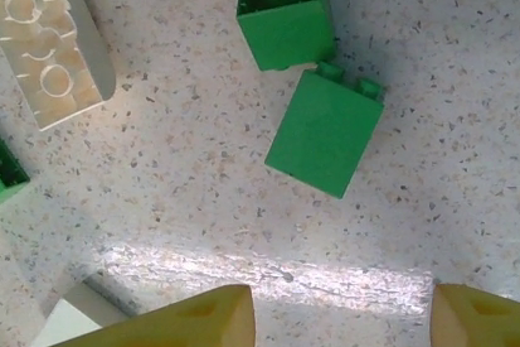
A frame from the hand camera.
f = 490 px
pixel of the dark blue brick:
not visible
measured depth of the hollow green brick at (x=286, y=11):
175 millimetres
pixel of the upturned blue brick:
not found
